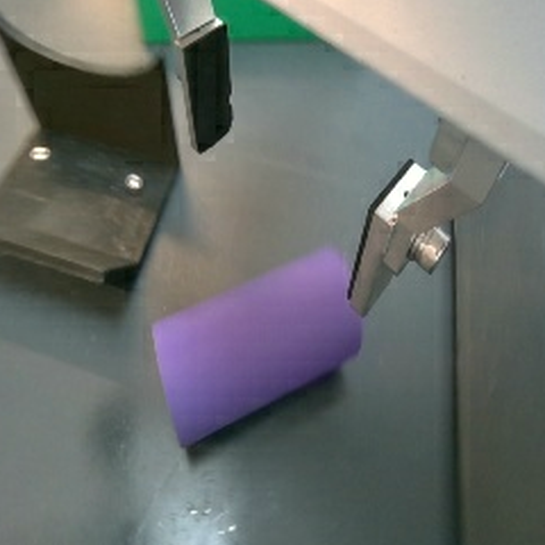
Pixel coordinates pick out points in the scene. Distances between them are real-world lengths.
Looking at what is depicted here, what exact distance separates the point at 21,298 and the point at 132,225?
0.077 metres

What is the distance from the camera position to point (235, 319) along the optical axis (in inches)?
6.65

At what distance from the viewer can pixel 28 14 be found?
349 mm

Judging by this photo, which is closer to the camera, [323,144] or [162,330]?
[162,330]

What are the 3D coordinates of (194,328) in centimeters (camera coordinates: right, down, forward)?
(-3.7, 2.0, 16.6)

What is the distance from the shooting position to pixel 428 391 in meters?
0.213

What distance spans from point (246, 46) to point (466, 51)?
324 millimetres

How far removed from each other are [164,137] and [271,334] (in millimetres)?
147

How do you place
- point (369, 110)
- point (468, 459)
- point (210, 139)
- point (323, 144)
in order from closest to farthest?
point (210, 139), point (468, 459), point (323, 144), point (369, 110)

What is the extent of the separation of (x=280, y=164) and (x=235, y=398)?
16.2 centimetres

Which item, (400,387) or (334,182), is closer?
(400,387)

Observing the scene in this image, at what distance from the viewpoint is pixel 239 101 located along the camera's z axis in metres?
0.314

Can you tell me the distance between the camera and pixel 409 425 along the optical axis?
20.4 cm

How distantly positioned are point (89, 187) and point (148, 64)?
3.22 inches

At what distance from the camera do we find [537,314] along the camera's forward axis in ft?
0.633

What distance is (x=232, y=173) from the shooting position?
0.276 metres

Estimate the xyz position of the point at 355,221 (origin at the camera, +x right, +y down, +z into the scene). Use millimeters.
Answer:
(61, -28, 264)

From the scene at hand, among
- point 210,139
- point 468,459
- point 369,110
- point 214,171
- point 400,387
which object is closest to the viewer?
point 210,139

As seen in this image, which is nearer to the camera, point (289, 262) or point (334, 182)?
point (289, 262)

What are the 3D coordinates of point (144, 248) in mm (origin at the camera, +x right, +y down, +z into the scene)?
(-86, -12, 234)

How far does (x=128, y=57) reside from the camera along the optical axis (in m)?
0.330

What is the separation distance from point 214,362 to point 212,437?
0.163 ft

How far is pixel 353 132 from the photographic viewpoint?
0.304 meters
